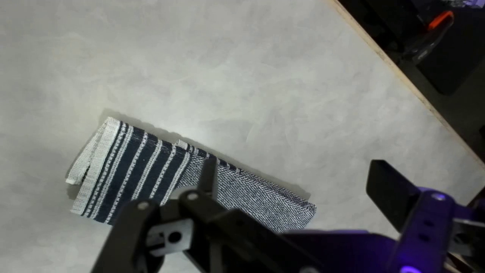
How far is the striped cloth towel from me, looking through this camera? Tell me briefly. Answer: The z-distance from the camera to the striped cloth towel is 0.345 m.
